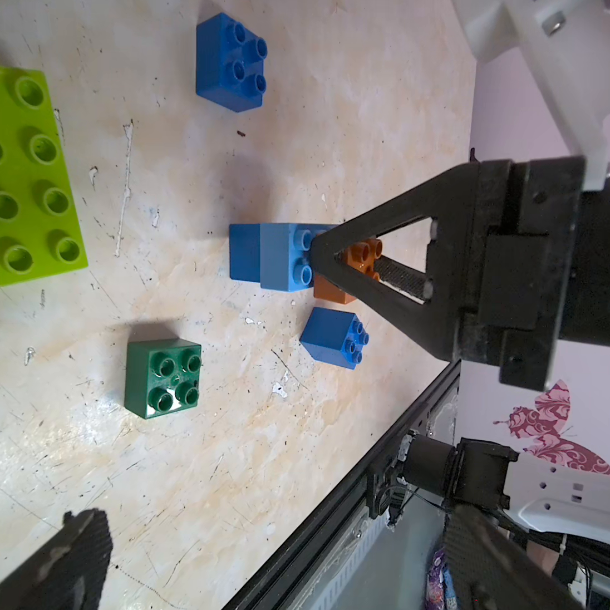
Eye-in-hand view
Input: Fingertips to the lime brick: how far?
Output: about 13.3 cm
